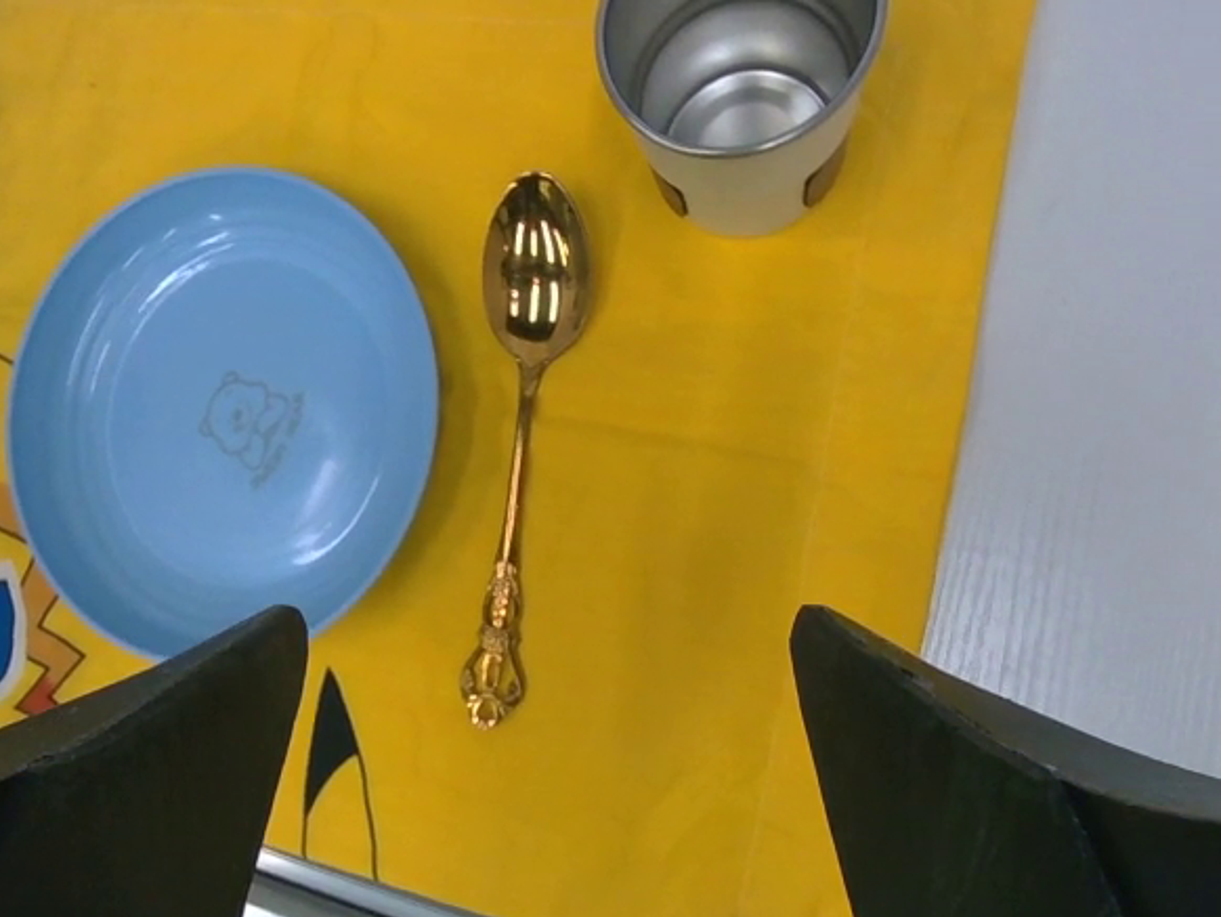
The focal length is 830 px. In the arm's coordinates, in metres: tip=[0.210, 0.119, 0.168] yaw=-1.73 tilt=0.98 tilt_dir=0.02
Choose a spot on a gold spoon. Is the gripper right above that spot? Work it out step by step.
Gold spoon: at (536, 261)
Going straight down, the gripper lands at: (662, 600)
Error right in the image ≈ -0.041 m
Error up in the image ≈ 0.120 m
Image right, in the arm's axes = (cos(yaw), sin(yaw)) = (cos(-1.73), sin(-1.73)) = (-0.159, -0.987)
Image up, in the arm's axes = (-sin(yaw), cos(yaw)) = (0.987, -0.159)
Move = error right × image right + error up × image up = -0.041 × (-0.159, -0.987) + 0.120 × (0.987, -0.159) = (0.125, 0.021) m
Target = tip + move = (0.210, 0.119) + (0.125, 0.021) = (0.335, 0.140) m
Distance to move = √(0.125² + 0.021²) = 0.127 m
Lined up (within 0.02 m)? 0.127 ≥ 0.02, so no
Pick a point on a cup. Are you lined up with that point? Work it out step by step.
Cup: at (737, 93)
Going straight down, the gripper lands at: (662, 600)
Error right in the image ≈ 0.030 m
Error up in the image ≈ 0.183 m
Image right, in the arm's axes = (cos(yaw), sin(yaw)) = (cos(-1.73), sin(-1.73)) = (-0.159, -0.987)
Image up, in the arm's axes = (-sin(yaw), cos(yaw)) = (0.987, -0.159)
Move = error right × image right + error up × image up = 0.030 × (-0.159, -0.987) + 0.183 × (0.987, -0.159) = (0.176, -0.059) m
Target = tip + move = (0.210, 0.119) + (0.176, -0.059) = (0.386, 0.060) m
Distance to move = √(0.176² + (-0.059)²) = 0.186 m
Lined up (within 0.02 m)? 0.186 ≥ 0.02, so no
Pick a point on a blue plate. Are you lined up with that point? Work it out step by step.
Blue plate: at (223, 410)
Going straight down, the gripper lands at: (662, 600)
Error right in the image ≈ -0.185 m
Error up in the image ≈ 0.078 m
Image right, in the arm's axes = (cos(yaw), sin(yaw)) = (cos(-1.73), sin(-1.73)) = (-0.159, -0.987)
Image up, in the arm's axes = (-sin(yaw), cos(yaw)) = (0.987, -0.159)
Move = error right × image right + error up × image up = -0.185 × (-0.159, -0.987) + 0.078 × (0.987, -0.159) = (0.106, 0.170) m
Target = tip + move = (0.210, 0.119) + (0.106, 0.170) = (0.316, 0.289) m
Distance to move = √(0.106² + 0.170²) = 0.200 m
Lined up (within 0.02 m)? 0.200 ≥ 0.02, so no
